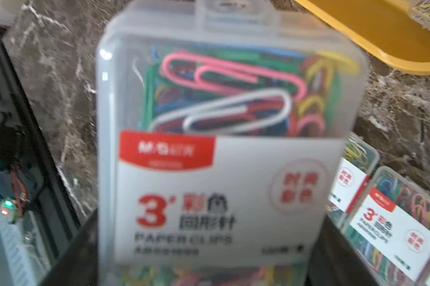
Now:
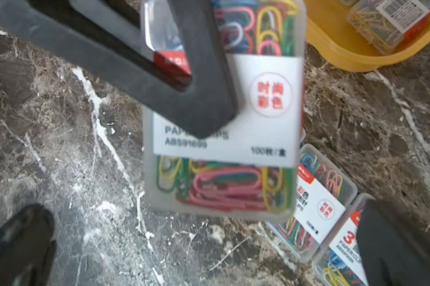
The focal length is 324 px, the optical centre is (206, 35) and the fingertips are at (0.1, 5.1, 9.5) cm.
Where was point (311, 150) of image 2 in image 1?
[389, 173]
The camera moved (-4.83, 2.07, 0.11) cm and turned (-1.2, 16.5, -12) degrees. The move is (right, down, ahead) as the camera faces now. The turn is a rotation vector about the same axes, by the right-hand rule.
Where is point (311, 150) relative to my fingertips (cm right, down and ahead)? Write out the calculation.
Match in image 1: (389, 173)
Lens distortion: small
Without the rotation = (389, 173) rotated by (1.2, -16.5, 12) degrees = (253, 175)
Parallax in x = 253 - 311 = -58 px
Pixels from centre = 253 - 206 = 47 px
Depth = (focal length * move right - pixels from centre * move ahead) / parallax = (324 * (-4.83) - 47 * 0.11) / (-58) = (-1564.92 - 5.17) / (-58) = -1570.09 / (-58) = 27.1 cm
Right of the camera ≈ 8.8 cm
Down from the camera ≈ 9.0 cm
From the fingertips = (right, down, depth) - fingertips = (8.8, 9.0, 27.1) - (0.1, 5.1, 9.5) = (8.7, 3.9, 17.6) cm
Between the fingers? no
